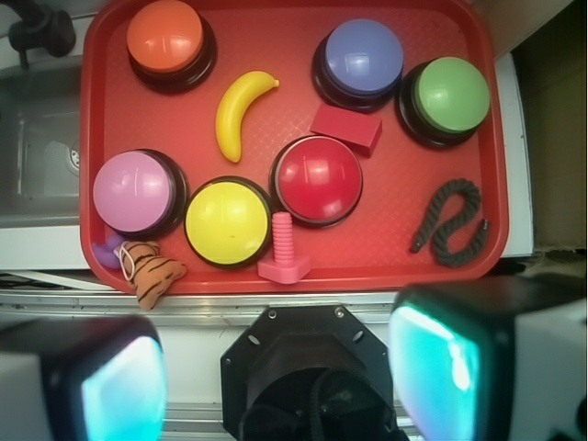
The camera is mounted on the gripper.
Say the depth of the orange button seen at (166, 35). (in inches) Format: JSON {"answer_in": 10.3}
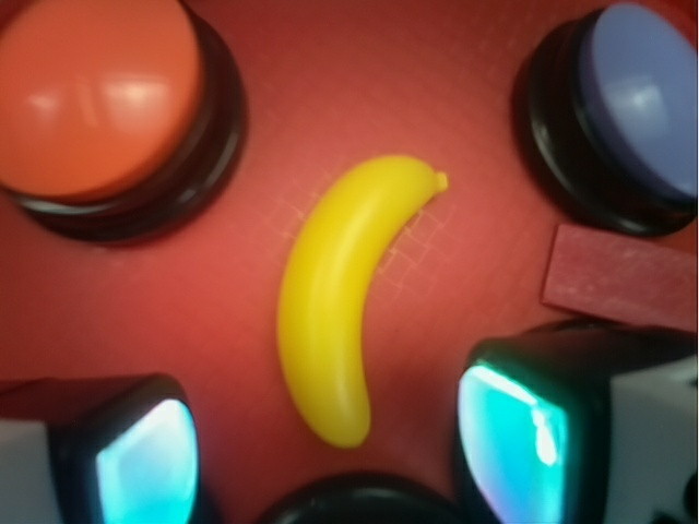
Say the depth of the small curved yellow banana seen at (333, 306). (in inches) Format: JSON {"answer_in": 3.9}
